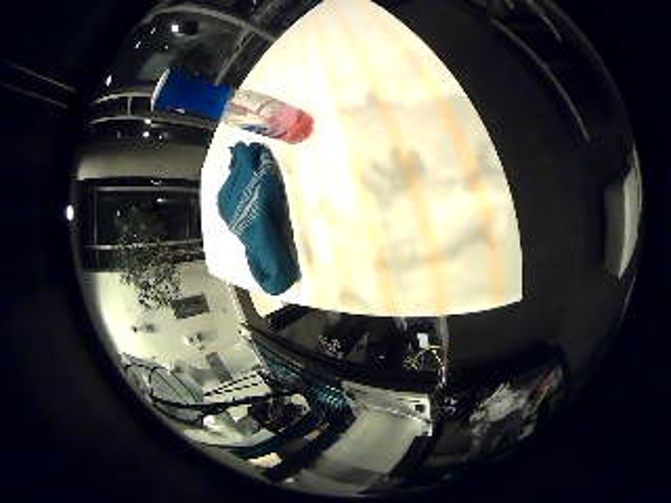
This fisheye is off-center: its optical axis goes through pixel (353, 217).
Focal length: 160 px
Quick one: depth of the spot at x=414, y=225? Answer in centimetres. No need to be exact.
18 centimetres

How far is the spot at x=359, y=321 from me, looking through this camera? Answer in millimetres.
305 millimetres

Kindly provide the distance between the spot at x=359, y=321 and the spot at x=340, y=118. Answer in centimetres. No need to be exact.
41 centimetres

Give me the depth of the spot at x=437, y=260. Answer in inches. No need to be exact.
6 inches

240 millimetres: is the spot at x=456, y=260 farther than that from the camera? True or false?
False

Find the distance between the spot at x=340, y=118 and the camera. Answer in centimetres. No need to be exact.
23 centimetres

